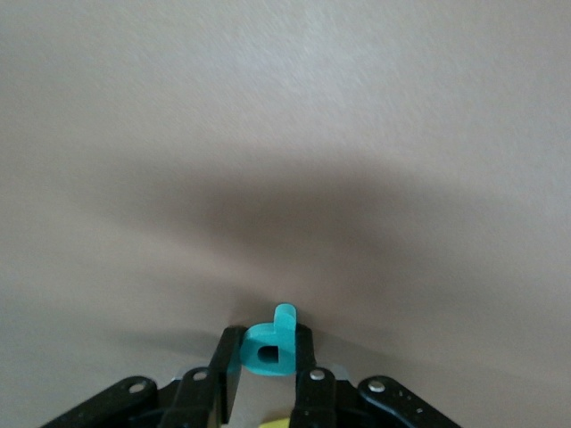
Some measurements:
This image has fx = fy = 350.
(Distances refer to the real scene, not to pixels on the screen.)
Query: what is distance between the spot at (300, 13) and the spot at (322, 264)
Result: Close to 3.8 inches.
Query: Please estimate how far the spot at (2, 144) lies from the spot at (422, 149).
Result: approx 6.7 inches
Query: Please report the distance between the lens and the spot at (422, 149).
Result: 5.3 inches or so.
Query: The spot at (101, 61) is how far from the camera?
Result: Maybe 5.1 inches.
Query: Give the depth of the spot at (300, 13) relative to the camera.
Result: It's roughly 4.9 inches from the lens.
